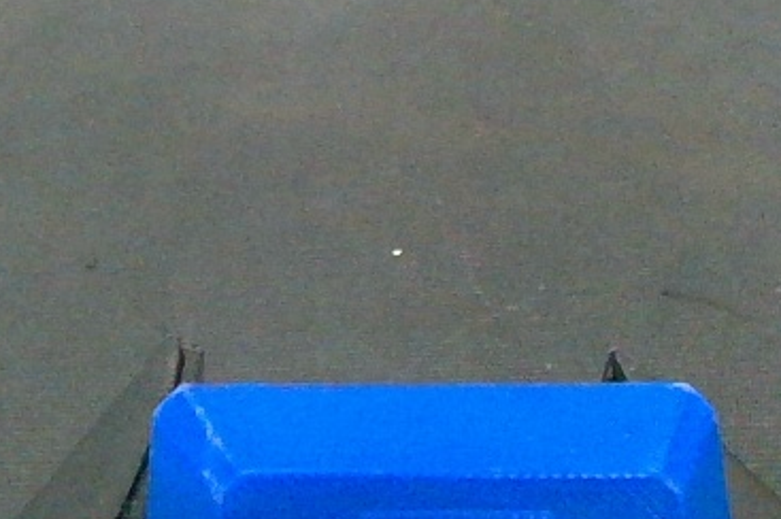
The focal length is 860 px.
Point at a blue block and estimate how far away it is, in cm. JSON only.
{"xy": [464, 513], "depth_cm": 6.3}
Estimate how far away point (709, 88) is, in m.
0.43
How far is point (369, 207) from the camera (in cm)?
41.7
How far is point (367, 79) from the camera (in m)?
0.49
